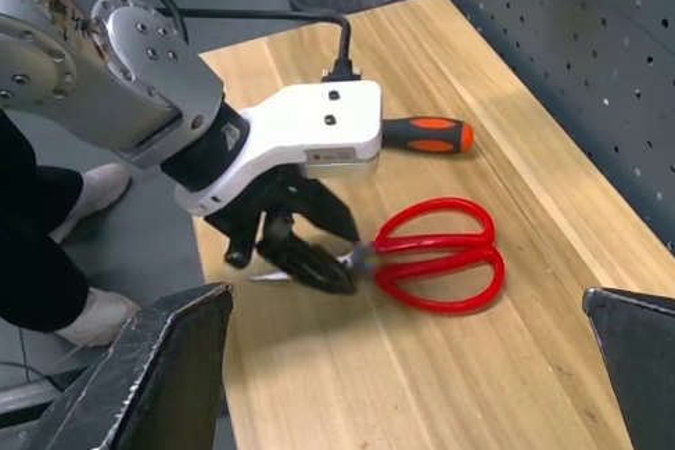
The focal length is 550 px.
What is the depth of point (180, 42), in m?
0.249
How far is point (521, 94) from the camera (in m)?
0.443
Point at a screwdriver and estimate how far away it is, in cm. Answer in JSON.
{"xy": [413, 133], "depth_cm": 39.2}
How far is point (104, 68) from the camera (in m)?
0.211
